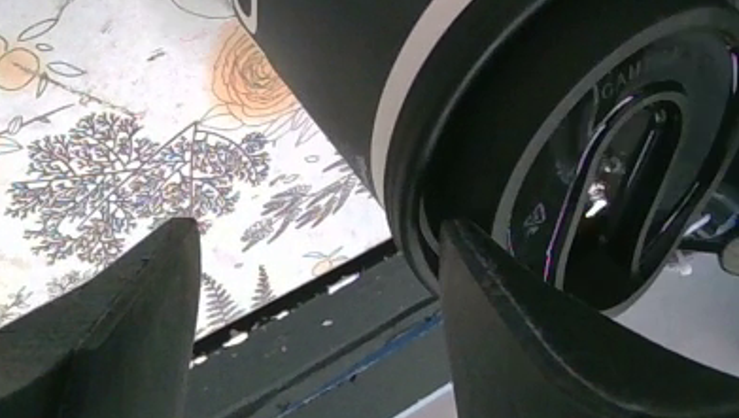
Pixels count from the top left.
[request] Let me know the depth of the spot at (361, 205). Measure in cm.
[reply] around 32.3 cm
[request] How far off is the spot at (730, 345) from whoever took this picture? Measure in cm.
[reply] around 68.8 cm
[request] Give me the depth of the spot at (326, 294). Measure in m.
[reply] around 0.344 m
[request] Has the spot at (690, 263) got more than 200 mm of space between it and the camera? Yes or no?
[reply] yes
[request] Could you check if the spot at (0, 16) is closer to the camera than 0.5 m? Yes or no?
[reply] yes
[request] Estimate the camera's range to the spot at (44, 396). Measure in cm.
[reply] around 7.0 cm
